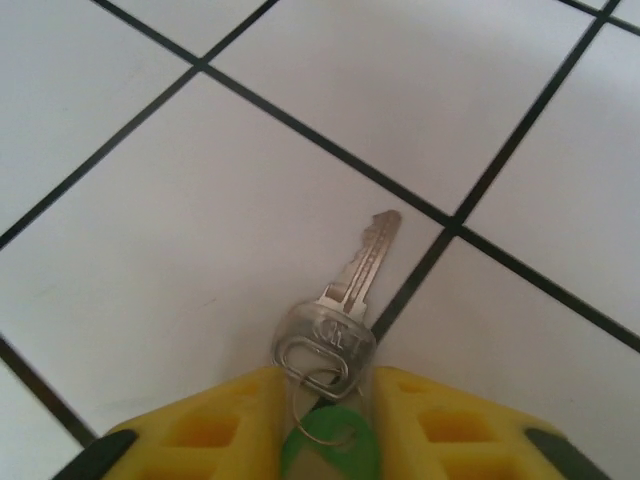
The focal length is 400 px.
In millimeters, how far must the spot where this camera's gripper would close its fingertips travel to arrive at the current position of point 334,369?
5

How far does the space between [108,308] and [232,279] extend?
0.109 ft

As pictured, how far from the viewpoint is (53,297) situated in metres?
0.105

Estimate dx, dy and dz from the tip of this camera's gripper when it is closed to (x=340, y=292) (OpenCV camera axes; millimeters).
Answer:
(3, -22, 10)

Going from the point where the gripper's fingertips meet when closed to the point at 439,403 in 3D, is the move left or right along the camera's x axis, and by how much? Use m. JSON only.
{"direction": "right", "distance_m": 0.020}

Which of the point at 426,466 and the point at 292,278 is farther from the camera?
the point at 292,278

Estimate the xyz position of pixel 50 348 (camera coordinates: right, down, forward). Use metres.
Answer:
(-0.069, 0.027, 0.100)

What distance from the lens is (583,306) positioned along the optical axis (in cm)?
10.0

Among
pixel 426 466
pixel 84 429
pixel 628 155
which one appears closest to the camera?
pixel 426 466

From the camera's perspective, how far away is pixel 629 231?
10.7 centimetres

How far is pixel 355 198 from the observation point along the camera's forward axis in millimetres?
113

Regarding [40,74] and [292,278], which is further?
[40,74]

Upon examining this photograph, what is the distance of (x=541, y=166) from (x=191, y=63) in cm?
11.6

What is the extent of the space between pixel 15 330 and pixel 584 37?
19.4 cm

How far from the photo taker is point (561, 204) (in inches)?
4.34

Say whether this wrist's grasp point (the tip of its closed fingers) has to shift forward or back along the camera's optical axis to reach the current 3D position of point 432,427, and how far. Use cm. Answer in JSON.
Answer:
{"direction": "back", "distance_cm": 2.3}

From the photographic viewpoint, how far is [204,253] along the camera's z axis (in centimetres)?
10.8

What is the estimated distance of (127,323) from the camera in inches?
4.00

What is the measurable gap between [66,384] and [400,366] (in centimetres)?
8.2

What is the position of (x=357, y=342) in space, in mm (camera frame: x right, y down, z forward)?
(9, 24, 98)

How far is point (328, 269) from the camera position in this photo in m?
0.105

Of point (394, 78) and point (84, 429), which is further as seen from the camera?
point (394, 78)

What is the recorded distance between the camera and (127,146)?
121 millimetres

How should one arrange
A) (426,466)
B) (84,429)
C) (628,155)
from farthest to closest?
(628,155)
(84,429)
(426,466)

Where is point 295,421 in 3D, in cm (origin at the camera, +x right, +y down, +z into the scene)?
(-0.6, 4.2, 9.2)

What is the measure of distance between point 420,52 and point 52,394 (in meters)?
0.146

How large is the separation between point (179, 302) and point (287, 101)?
7.0 centimetres
